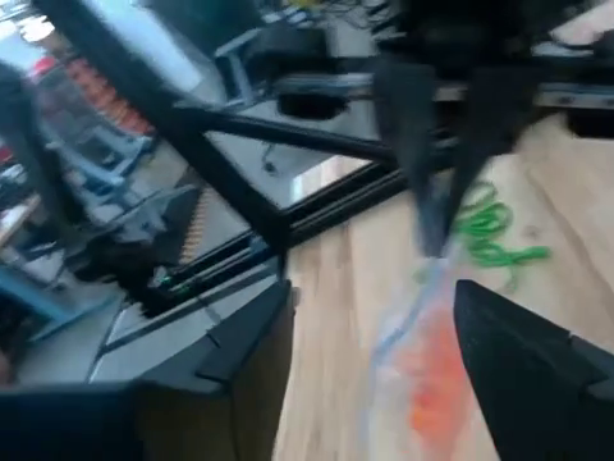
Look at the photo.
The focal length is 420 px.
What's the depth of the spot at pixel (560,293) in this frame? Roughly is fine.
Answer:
Roughly 0.31 m.
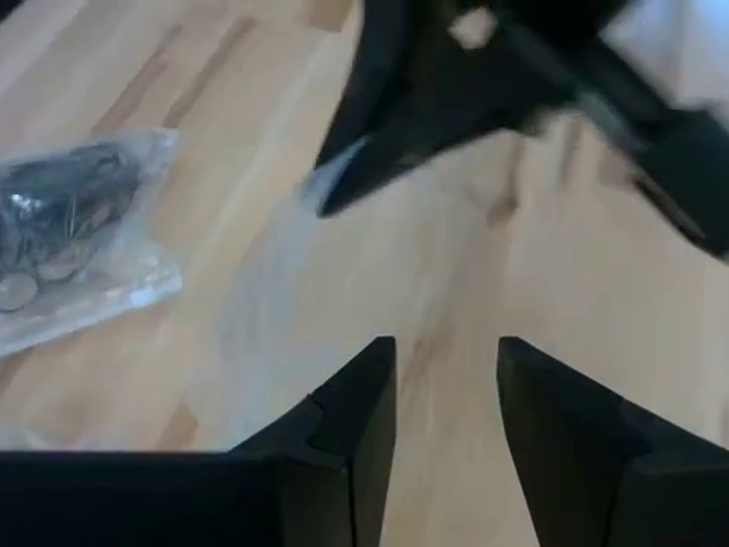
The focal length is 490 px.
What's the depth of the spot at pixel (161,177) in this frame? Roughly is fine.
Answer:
Roughly 0.33 m.
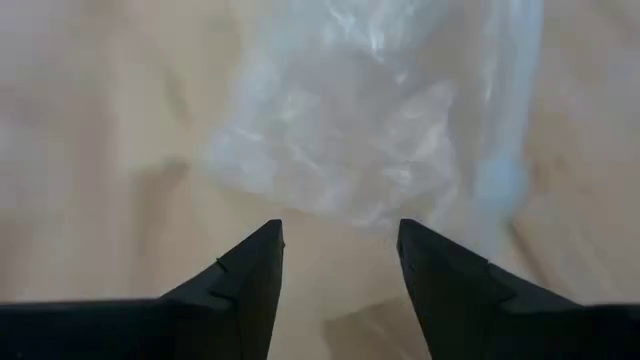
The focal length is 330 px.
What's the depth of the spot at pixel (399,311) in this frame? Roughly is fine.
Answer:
Roughly 0.14 m.
